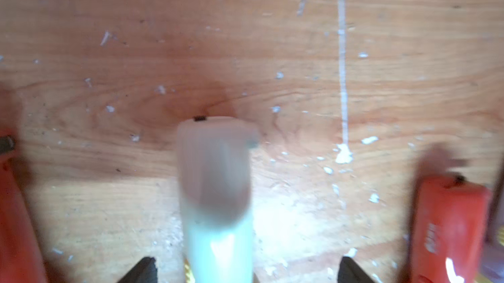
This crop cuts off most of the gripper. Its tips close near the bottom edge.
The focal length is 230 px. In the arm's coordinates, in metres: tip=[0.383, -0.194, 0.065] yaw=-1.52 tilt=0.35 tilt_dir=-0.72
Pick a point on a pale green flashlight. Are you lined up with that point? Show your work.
Pale green flashlight: at (215, 259)
Where the gripper would land: (239, 248)
Error right in the image: about -0.011 m
Error up in the image: about -0.003 m
Image right, in the arm's axes = (cos(yaw), sin(yaw)) = (cos(-1.52), sin(-1.52)) = (0.051, -0.999)
Image up, in the arm's axes = (-sin(yaw), cos(yaw)) = (0.999, 0.051)
Move = error right * image right + error up * image up = -0.011 * (0.051, -0.999) + (-0.003) * (0.999, 0.051) = (-0.004, 0.011) m
Goal = tip + move = (0.383, -0.194) + (-0.004, 0.011) = (0.379, -0.183) m
Distance to move = sqrt((-0.004)^2 + 0.011^2) = 0.012 m
Lined up (within 0.02 m)? 0.012 < 0.02, so yes
